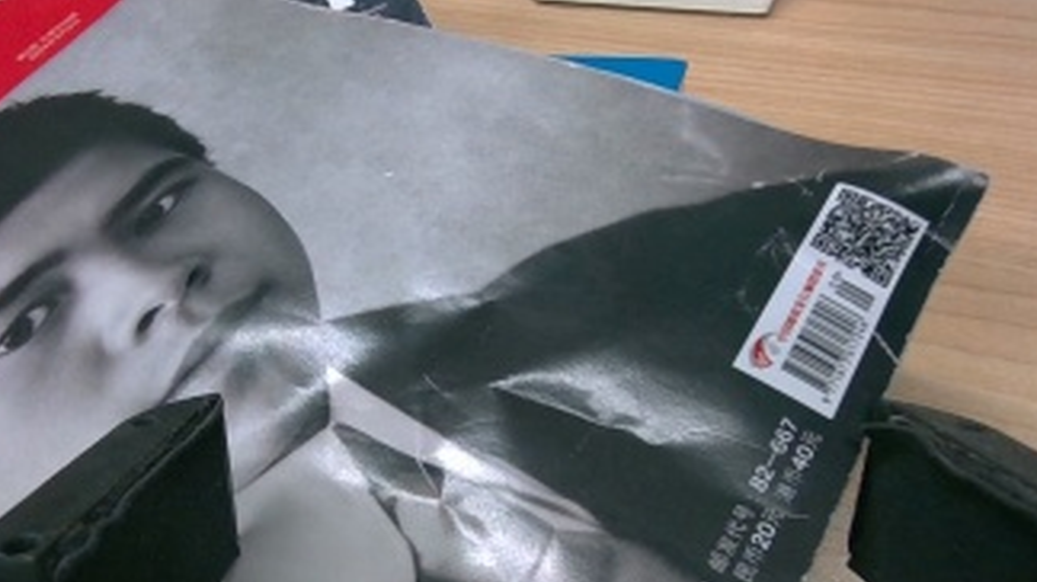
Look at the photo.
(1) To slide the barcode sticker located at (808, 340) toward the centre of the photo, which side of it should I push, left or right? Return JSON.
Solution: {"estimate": "right"}
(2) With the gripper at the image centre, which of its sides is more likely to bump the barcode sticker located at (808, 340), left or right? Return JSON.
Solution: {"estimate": "right"}
